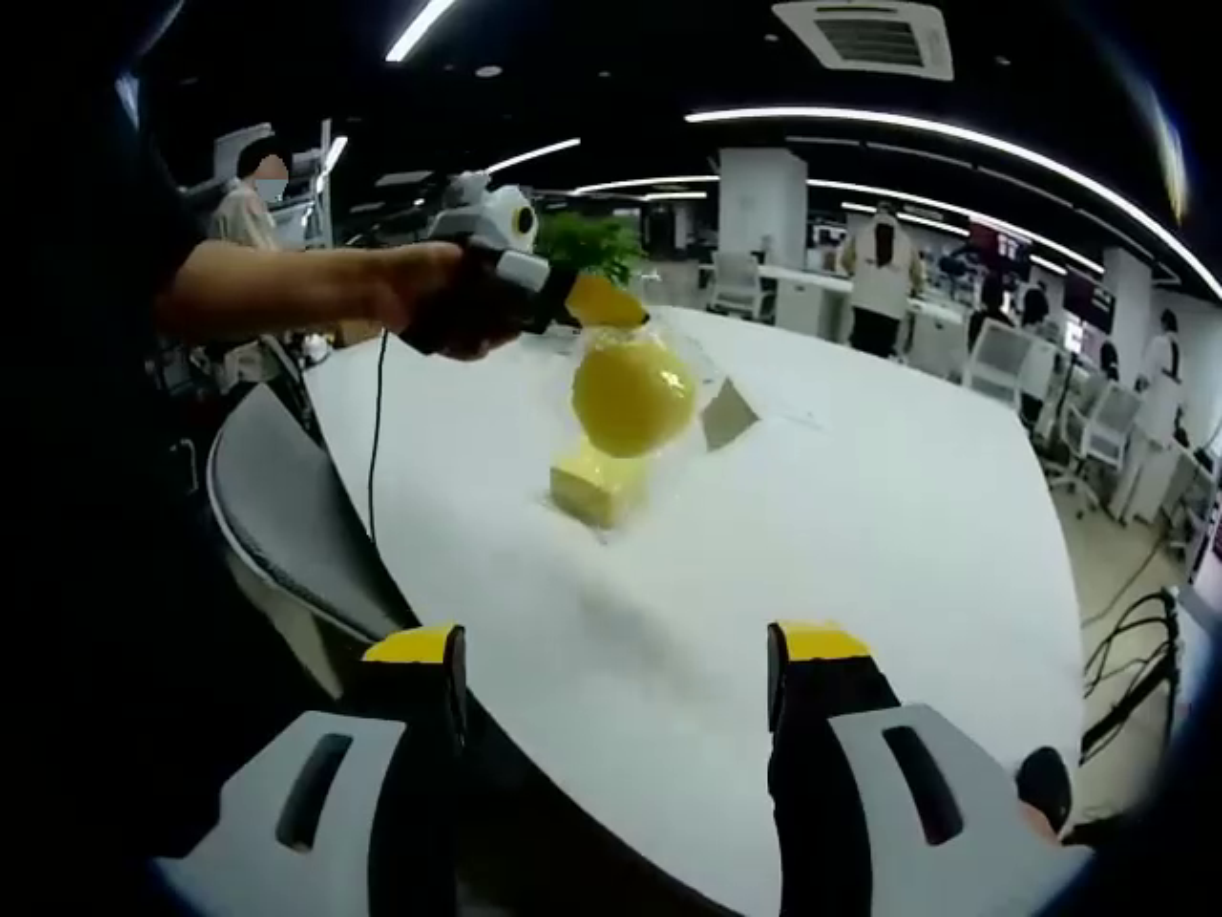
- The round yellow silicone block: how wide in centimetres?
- About 8 cm
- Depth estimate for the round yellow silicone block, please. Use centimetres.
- About 24 cm
